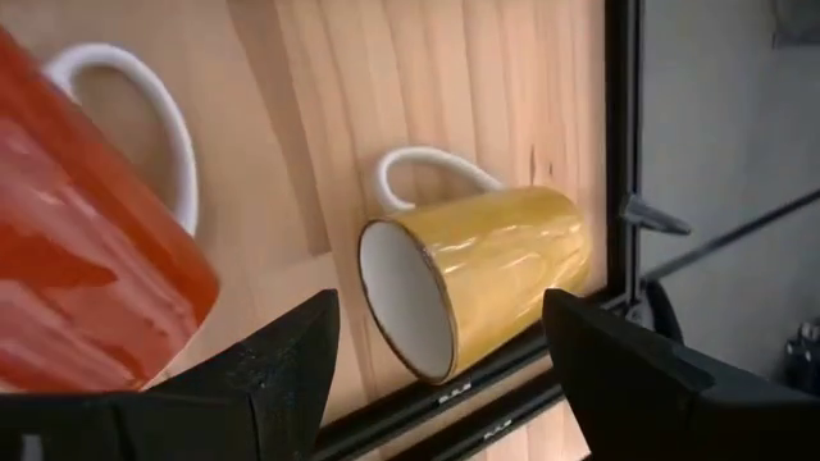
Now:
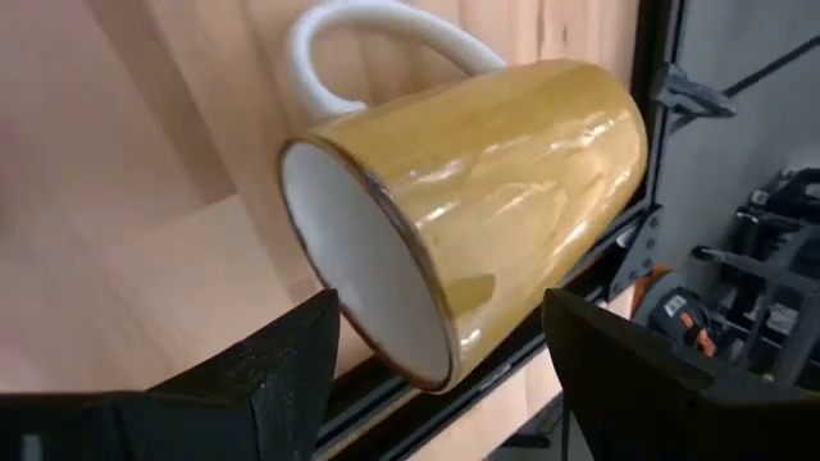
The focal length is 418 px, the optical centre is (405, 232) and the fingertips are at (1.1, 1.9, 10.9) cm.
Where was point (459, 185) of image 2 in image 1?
[468, 253]
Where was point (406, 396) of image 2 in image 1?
[434, 420]
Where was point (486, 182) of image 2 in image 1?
[485, 253]
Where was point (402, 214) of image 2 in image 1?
[435, 264]
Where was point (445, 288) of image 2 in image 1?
[454, 310]
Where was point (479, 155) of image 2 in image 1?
[483, 237]
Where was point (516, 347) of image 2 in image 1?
[517, 404]
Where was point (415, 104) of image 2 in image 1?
[446, 206]
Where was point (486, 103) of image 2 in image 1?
[489, 207]
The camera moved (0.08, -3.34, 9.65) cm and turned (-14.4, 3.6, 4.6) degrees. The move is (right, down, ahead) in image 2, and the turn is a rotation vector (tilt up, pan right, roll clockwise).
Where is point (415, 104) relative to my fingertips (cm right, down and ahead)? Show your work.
In image 1: (446, 206)
Lens distortion: small
With the camera's turn undone = (446, 206) rotated by (14.4, -3.6, -4.6) degrees = (414, 95)
Shift in y = 95 − 104 = -9 px, too small to triangulate
Depth ≈ 12.0 cm
Right of the camera = (x − centre x) × depth / focal length = (415 − 405) × 12.0 / 418 = 0.3 cm
Down from the camera = (y − centre y) × depth / focal length = (104 − 232) × 12.0 / 418 = -3.7 cm
Offset = (right, down, depth) − fingertips = (0.3, -3.7, 12.0) − (1.1, 1.9, 10.9) = (-0.8, -5.6, 1.1) cm
Would closing now pinch that exact spot? no
